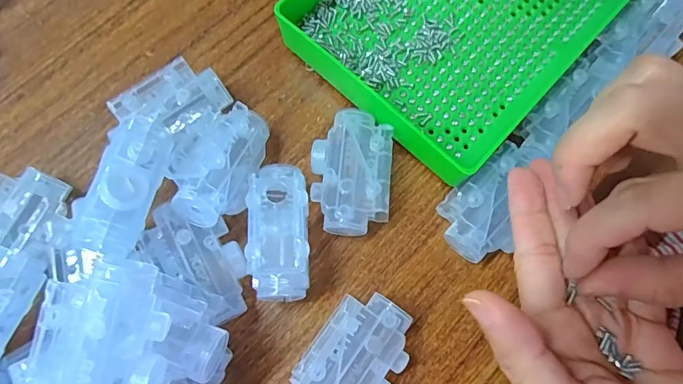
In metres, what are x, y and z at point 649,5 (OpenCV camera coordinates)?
(0.188, -0.113, 0.269)

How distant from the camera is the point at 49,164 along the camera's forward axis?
0.267 m

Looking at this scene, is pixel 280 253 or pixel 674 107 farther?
pixel 280 253

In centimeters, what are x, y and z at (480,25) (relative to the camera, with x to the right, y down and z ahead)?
(8.9, -10.6, 28.2)

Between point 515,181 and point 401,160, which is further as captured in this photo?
point 401,160

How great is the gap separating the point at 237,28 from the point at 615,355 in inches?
10.96

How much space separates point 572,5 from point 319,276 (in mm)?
237

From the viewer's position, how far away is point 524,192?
20.3 cm

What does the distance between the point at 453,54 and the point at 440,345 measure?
175 mm

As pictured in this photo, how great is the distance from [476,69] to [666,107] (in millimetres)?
133

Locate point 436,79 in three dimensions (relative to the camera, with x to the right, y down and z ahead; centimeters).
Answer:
(5.9, -7.0, 27.2)

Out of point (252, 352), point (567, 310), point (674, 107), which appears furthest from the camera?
point (252, 352)

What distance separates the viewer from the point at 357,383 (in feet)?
0.703

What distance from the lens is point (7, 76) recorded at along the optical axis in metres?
0.281

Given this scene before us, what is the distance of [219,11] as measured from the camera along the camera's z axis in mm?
297

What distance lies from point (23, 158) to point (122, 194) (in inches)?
4.65

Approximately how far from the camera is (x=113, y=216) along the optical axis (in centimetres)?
20.3

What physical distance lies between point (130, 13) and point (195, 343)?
225mm

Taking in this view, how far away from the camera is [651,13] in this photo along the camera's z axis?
0.267m

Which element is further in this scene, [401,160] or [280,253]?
[401,160]

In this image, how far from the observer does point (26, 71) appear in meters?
0.282

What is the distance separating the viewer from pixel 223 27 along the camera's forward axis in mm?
294

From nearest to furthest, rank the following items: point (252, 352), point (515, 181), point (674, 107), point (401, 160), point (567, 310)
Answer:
1. point (674, 107)
2. point (567, 310)
3. point (515, 181)
4. point (252, 352)
5. point (401, 160)
